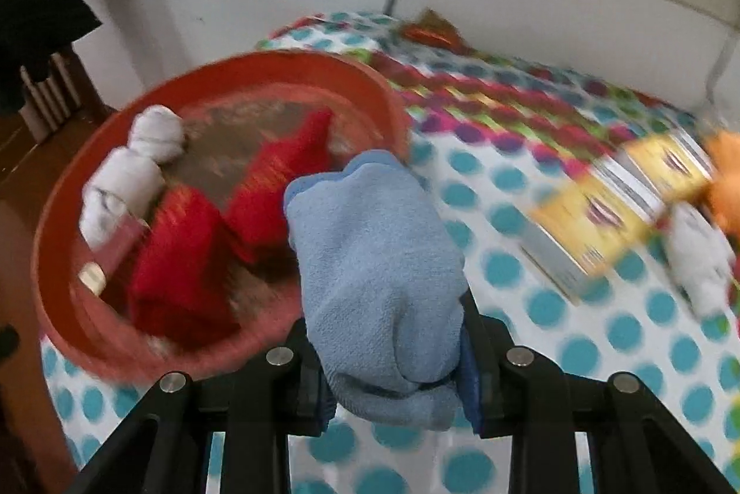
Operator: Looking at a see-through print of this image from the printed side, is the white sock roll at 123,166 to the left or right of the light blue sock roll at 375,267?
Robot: left
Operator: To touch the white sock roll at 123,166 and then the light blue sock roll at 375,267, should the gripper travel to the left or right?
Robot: right
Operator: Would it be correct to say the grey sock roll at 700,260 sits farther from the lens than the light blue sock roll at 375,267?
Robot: yes
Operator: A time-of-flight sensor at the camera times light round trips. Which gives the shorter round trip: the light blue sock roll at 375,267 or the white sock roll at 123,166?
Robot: the light blue sock roll
